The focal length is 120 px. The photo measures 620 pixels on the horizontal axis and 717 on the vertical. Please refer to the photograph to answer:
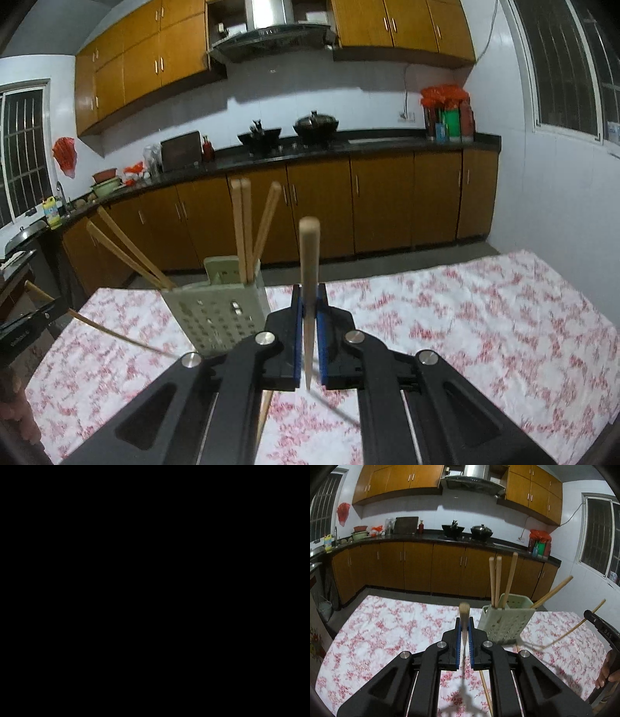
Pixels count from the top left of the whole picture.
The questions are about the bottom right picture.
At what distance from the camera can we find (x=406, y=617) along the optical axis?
361mm

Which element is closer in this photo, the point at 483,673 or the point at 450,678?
the point at 450,678

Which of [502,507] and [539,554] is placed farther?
[539,554]

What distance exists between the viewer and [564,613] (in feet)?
1.78

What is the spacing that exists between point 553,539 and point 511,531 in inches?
33.20

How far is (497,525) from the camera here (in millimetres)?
1732

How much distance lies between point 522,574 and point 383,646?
5.649 ft

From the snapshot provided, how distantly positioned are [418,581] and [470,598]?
2.540ft

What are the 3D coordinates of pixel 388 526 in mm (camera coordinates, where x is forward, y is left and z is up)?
(1469, 1269, 1073)

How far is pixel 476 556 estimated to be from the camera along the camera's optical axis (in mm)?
1406

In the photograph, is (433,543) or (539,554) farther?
(539,554)

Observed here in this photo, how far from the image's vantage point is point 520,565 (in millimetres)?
1486

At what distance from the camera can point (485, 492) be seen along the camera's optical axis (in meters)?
1.38

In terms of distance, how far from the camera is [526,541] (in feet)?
6.13

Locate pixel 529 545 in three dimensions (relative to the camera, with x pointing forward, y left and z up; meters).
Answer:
(1.834, -1.170, 0.810)

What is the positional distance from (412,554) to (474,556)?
0.77 meters

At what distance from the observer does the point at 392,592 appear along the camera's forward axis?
152.4 centimetres
